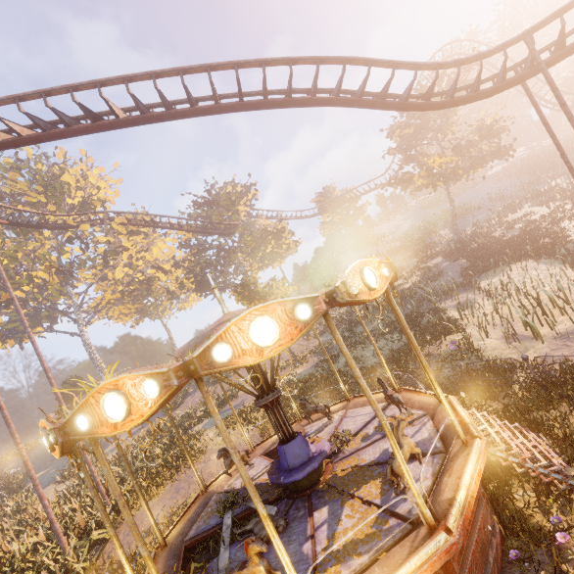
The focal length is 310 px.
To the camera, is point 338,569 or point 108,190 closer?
point 338,569

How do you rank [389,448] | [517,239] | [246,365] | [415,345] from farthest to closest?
[517,239] > [389,448] > [415,345] > [246,365]

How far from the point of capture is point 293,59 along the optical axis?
35.8 ft

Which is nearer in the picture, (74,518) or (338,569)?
(338,569)

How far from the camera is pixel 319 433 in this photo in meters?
9.49

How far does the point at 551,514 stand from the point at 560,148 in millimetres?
12884

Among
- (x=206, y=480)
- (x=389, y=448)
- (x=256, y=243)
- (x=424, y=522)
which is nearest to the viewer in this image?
(x=424, y=522)

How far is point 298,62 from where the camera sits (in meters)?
11.0

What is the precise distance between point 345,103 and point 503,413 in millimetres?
11760

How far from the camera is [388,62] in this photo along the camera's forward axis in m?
11.2

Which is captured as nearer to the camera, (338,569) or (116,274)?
(338,569)

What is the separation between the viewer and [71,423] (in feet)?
13.4

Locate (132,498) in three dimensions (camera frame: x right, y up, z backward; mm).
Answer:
(-6053, -8332, -12225)

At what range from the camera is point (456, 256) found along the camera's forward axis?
28.5 m

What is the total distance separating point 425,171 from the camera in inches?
1182

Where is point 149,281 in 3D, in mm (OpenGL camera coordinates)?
(-17693, 597, -41063)

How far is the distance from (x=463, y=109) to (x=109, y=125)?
71.2m

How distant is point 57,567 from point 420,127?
36.2 meters

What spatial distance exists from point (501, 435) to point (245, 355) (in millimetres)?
5985

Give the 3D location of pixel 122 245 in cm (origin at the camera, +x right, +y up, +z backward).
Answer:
(-1835, 458, -3594)

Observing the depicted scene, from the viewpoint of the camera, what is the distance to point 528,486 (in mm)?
5979

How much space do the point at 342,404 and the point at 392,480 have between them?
18.3 ft

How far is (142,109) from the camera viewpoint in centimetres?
1166
